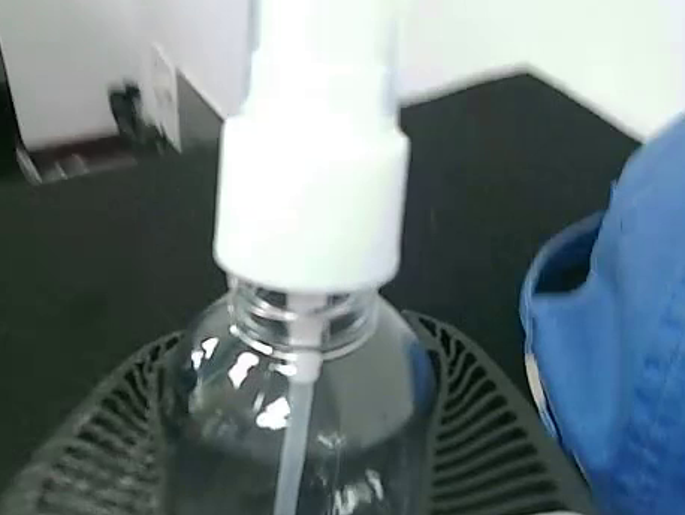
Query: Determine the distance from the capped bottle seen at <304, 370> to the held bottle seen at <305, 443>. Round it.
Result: 1 centimetre
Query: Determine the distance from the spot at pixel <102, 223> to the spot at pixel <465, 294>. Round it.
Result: 15 centimetres
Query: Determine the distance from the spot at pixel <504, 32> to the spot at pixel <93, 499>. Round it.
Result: 45 centimetres
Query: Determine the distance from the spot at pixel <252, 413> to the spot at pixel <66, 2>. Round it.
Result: 143 centimetres
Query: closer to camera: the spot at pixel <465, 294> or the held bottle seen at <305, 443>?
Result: The held bottle seen at <305, 443>
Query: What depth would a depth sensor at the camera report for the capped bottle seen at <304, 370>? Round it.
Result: 10 centimetres
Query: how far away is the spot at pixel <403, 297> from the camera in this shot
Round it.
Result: 26 centimetres
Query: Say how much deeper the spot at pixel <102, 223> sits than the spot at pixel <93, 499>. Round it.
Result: 20 centimetres
